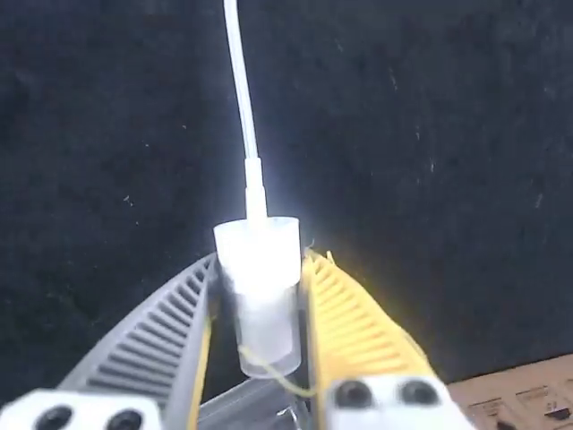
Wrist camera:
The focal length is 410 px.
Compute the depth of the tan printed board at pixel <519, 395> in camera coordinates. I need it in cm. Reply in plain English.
Depth: 19.9 centimeters.
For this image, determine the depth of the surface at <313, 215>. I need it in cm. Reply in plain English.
15.8 centimeters or so.
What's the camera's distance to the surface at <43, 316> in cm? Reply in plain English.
Close to 15.0 centimeters.
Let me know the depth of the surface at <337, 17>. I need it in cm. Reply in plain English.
Around 13.3 centimeters.
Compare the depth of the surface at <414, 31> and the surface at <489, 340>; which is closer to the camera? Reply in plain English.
The surface at <414, 31> is nearer.
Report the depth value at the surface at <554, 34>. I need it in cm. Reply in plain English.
Around 15.2 centimeters.
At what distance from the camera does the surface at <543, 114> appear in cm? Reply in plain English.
I'd estimate 16.4 centimeters.
